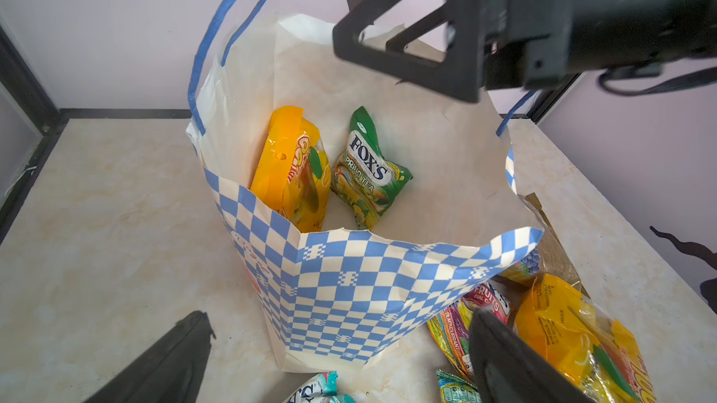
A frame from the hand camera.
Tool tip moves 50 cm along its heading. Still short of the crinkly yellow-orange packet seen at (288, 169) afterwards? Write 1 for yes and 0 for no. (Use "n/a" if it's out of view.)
0
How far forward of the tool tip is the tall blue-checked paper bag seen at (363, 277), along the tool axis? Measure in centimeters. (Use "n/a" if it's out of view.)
5.7
